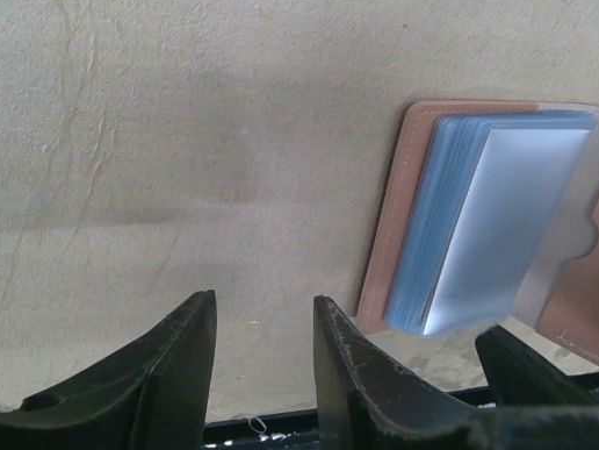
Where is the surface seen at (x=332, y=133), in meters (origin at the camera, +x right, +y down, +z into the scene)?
(0.011, -0.031, 0.171)

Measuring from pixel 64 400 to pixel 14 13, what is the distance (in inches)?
4.05

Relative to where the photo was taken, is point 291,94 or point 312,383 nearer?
point 291,94

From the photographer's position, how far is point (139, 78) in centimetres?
14.2

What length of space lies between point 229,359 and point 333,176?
9.4 cm

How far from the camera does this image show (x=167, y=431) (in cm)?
8.8

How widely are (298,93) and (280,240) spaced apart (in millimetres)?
57

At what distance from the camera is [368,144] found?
0.586 feet

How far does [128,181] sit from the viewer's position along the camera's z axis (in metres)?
0.158

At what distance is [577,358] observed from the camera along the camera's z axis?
311 millimetres

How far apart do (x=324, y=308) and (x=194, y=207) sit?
65mm

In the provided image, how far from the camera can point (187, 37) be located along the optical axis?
14.0 cm

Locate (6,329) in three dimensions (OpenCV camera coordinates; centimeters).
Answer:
(-10.3, 3.7, 17.3)

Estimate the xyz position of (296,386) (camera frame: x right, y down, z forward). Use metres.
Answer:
(-0.002, 0.078, 0.240)

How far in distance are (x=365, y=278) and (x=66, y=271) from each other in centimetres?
11.7

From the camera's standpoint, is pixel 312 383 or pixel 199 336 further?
pixel 312 383

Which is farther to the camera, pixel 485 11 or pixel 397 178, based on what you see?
pixel 397 178

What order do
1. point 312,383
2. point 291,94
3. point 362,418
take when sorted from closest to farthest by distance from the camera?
1. point 362,418
2. point 291,94
3. point 312,383

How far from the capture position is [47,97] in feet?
0.449

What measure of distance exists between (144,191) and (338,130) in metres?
0.068

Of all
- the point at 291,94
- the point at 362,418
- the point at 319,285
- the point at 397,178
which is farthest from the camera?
the point at 319,285

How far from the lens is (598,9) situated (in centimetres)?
17.8

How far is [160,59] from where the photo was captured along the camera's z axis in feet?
0.464
